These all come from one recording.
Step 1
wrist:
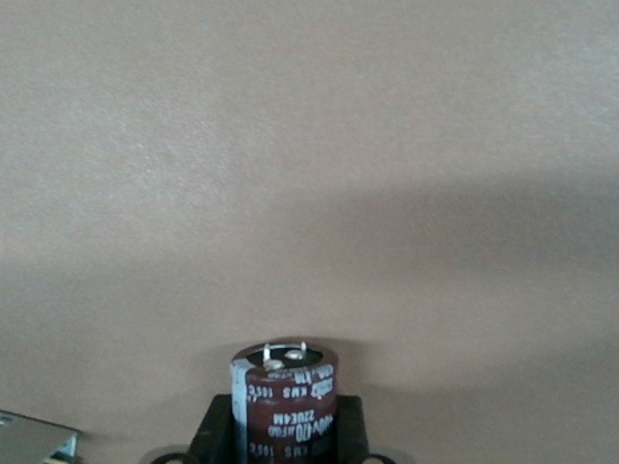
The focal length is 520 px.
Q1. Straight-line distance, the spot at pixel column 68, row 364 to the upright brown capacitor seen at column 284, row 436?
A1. Looks like 8.8 centimeters.

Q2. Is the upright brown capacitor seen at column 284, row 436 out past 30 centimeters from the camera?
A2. Nope

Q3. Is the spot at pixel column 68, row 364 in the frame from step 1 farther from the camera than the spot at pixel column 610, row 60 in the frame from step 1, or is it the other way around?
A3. That's the spot at pixel column 68, row 364 in the frame from step 1.

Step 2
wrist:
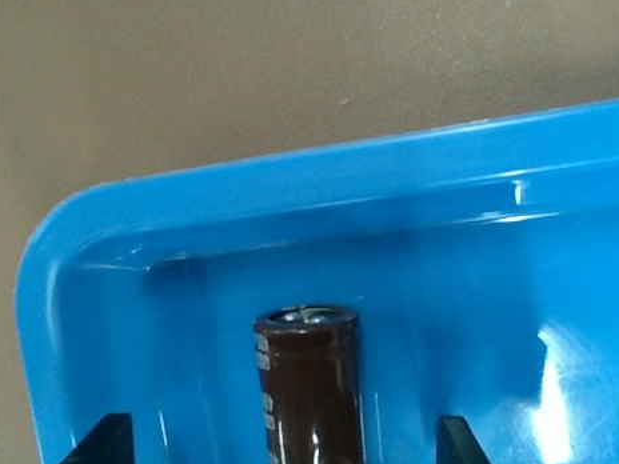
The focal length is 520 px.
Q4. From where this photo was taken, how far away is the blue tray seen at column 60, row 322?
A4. Looks like 14.8 centimeters.

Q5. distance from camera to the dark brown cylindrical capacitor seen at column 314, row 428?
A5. The dark brown cylindrical capacitor seen at column 314, row 428 sits about 13.5 centimeters away.

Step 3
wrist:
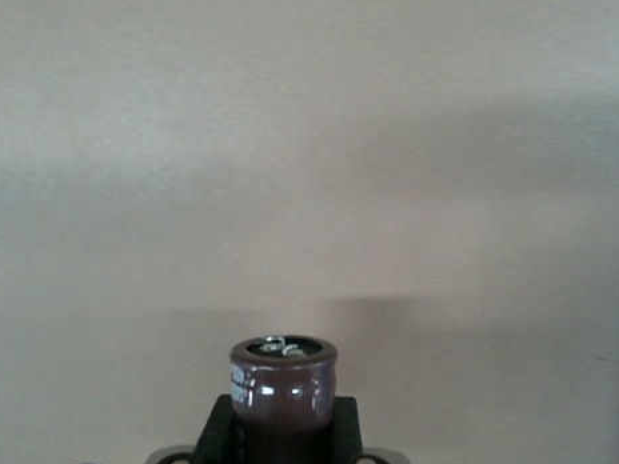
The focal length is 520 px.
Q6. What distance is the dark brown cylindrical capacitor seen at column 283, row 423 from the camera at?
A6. I'd estimate 13.2 centimeters.

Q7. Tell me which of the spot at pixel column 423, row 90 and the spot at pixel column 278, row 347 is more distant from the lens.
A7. Looks like the spot at pixel column 423, row 90.

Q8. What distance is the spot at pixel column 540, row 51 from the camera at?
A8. Approximately 17.6 centimeters.

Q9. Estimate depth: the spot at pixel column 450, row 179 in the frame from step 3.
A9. Roughly 18.7 centimeters.

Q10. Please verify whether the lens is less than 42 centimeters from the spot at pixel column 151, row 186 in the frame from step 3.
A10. Yep

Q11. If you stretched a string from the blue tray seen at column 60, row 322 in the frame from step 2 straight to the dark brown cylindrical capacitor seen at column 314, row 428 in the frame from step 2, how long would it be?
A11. Around 7.8 centimeters.

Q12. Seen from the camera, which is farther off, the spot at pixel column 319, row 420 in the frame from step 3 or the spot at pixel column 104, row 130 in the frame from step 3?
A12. It would be the spot at pixel column 104, row 130 in the frame from step 3.

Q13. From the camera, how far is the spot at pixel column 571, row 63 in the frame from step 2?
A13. Somewhere near 14.1 centimeters.

